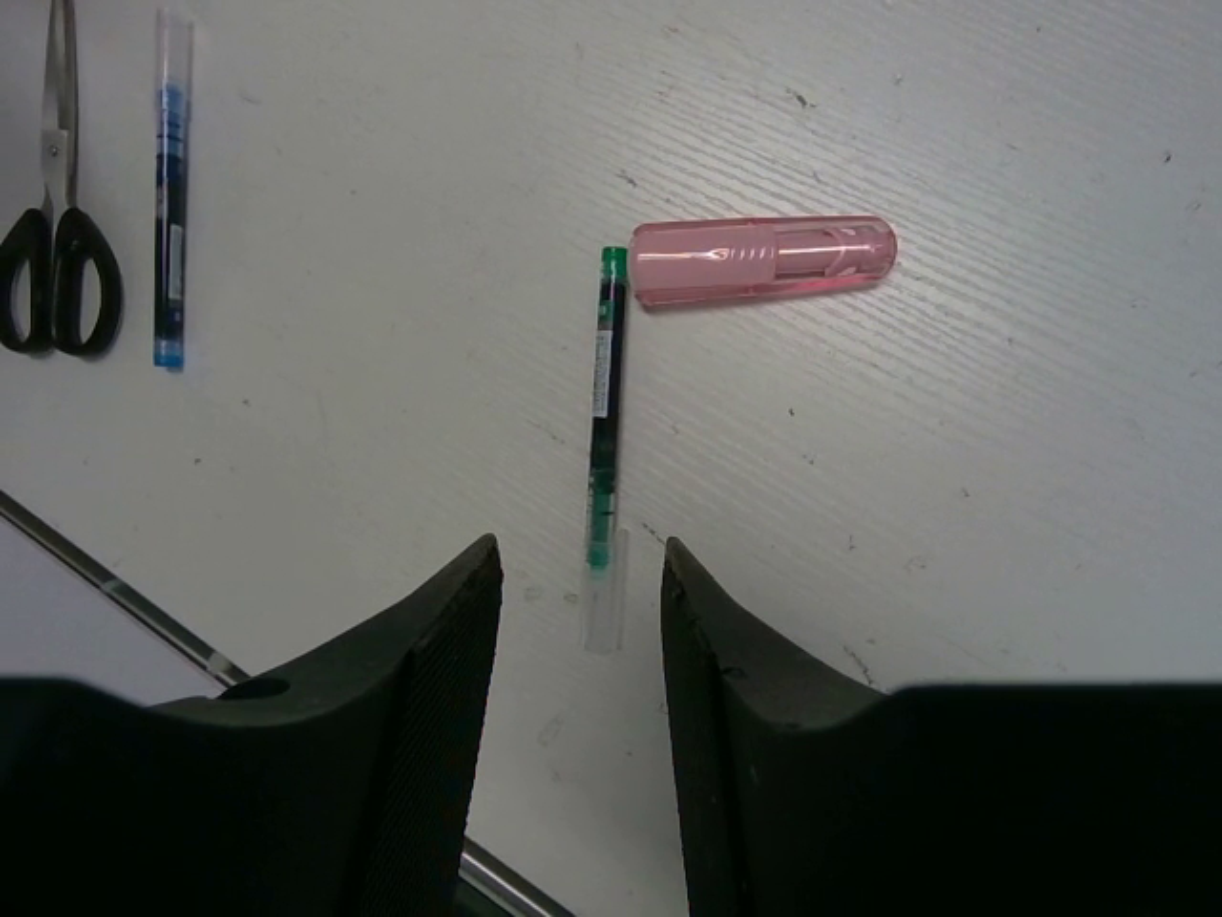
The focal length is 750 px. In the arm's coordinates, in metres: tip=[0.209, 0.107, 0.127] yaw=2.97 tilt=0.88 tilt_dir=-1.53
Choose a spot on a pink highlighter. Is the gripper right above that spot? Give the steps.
Pink highlighter: pixel (760, 256)
Where the gripper would land: (677, 506)
Offset right in the picture ≈ 0.028 m
Offset up in the picture ≈ 0.082 m
Picture right, in the arm's axes = (cos(yaw), sin(yaw)) = (cos(2.97), sin(2.97)) = (-0.985, 0.171)
Picture up, in the arm's axes = (-sin(yaw), cos(yaw)) = (-0.171, -0.985)
Move = offset right × picture right + offset up × picture up = 0.028 × (-0.985, 0.171) + 0.082 × (-0.171, -0.985) = (-0.042, -0.076) m
Goal = tip + move = (0.209, 0.107) + (-0.042, -0.076) = (0.167, 0.031) m
Distance to move = √((-0.042)² + (-0.076)²) = 0.087 m
Lined up (within 0.02 m)? 0.087 ≥ 0.02, so no
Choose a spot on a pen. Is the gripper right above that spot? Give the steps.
Pen: pixel (604, 568)
Where the gripper would land: (677, 506)
Offset right in the picture ≈ -0.026 m
Offset up in the picture ≈ -0.023 m
Picture right, in the arm's axes = (cos(yaw), sin(yaw)) = (cos(2.97), sin(2.97)) = (-0.985, 0.171)
Picture up, in the arm's axes = (-sin(yaw), cos(yaw)) = (-0.171, -0.985)
Move = offset right × picture right + offset up × picture up = -0.026 × (-0.985, 0.171) + (-0.023) × (-0.171, -0.985) = (0.030, 0.018) m
Goal = tip + move = (0.209, 0.107) + (0.030, 0.018) = (0.239, 0.125) m
Distance to move = √(0.030² + 0.018²) = 0.035 m
Lined up (within 0.02 m)? 0.035 ≥ 0.02, so no
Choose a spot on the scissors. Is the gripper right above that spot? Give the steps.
Scissors: pixel (58, 253)
Where the gripper would land: (677, 506)
Offset right in the picture ≈ -0.268 m
Offset up in the picture ≈ 0.103 m
Picture right, in the arm's axes = (cos(yaw), sin(yaw)) = (cos(2.97), sin(2.97)) = (-0.985, 0.171)
Picture up, in the arm's axes = (-sin(yaw), cos(yaw)) = (-0.171, -0.985)
Move = offset right × picture right + offset up × picture up = -0.268 × (-0.985, 0.171) + 0.103 × (-0.171, -0.985) = (0.246, -0.147) m
Goal = tip + move = (0.209, 0.107) + (0.246, -0.147) = (0.455, -0.040) m
Distance to move = √(0.246² + (-0.147)²) = 0.287 m
Lined up (within 0.02 m)? 0.287 ≥ 0.02, so no
